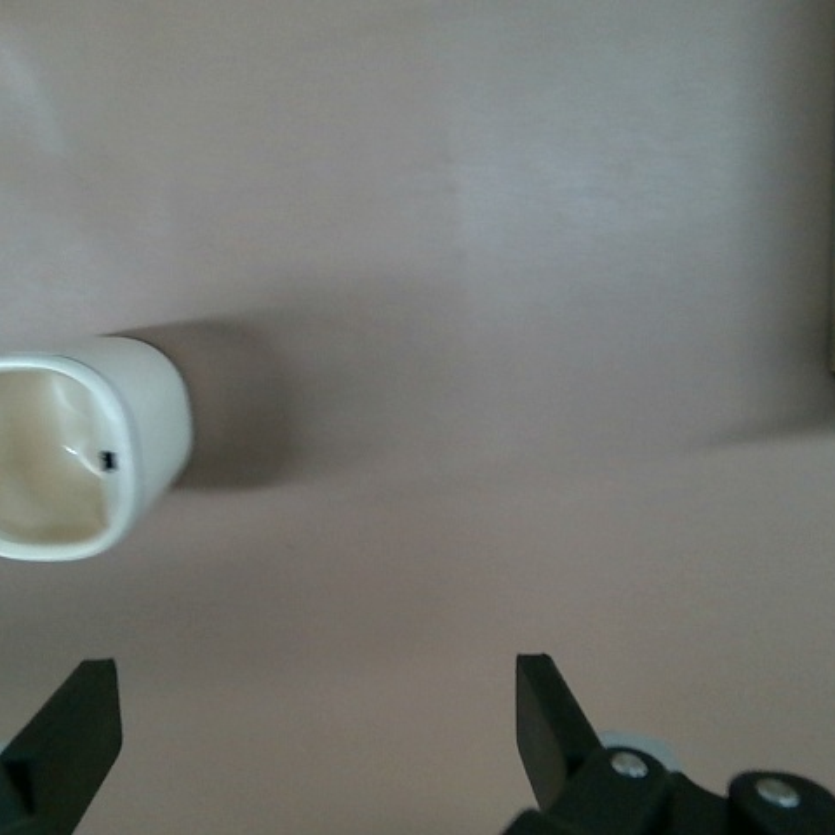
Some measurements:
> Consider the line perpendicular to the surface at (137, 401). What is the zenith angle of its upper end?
About 85°.
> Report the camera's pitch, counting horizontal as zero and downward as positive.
About 76°.
